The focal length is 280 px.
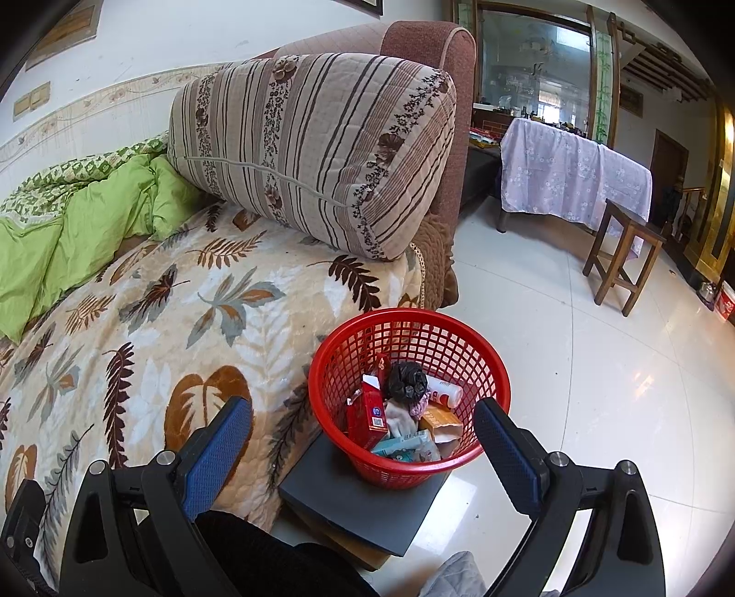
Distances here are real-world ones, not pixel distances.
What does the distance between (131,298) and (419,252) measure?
545 millimetres

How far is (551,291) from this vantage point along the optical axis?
3.652 ft

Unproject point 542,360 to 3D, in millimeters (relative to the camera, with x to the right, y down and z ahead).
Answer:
(612, 146, 815)

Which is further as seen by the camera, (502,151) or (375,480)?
(502,151)

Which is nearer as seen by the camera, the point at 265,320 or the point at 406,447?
the point at 406,447

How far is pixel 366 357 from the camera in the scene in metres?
0.367

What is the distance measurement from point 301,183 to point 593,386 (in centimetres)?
104.7

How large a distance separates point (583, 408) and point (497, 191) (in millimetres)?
1780

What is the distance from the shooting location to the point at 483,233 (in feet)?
5.086

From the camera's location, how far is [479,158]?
1.581 meters

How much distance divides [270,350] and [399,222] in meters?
0.243

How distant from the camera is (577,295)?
109.9cm

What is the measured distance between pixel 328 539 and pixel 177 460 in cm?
48.1

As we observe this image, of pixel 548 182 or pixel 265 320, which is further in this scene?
pixel 548 182

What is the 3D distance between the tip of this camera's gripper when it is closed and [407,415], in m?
0.216

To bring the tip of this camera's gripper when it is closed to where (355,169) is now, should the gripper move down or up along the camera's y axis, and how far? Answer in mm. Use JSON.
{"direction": "up", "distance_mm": 235}

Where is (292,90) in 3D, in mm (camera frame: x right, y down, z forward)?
(-113, -370, 339)

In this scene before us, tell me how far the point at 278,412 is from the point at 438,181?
391mm

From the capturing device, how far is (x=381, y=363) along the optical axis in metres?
0.365

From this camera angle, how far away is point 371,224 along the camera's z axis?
37.3cm

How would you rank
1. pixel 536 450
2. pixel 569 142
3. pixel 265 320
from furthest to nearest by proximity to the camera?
1. pixel 569 142
2. pixel 265 320
3. pixel 536 450

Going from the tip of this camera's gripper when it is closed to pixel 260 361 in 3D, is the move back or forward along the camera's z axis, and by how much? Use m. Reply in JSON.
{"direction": "forward", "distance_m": 0.175}

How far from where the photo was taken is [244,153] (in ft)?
1.536

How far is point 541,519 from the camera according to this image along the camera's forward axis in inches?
1.69

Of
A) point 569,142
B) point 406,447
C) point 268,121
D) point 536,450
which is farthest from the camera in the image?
point 569,142

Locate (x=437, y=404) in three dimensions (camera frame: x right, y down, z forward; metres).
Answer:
(0.100, 0.116, 0.357)

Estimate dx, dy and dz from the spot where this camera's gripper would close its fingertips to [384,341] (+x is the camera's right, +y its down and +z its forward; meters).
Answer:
(0.027, -0.004, 0.239)
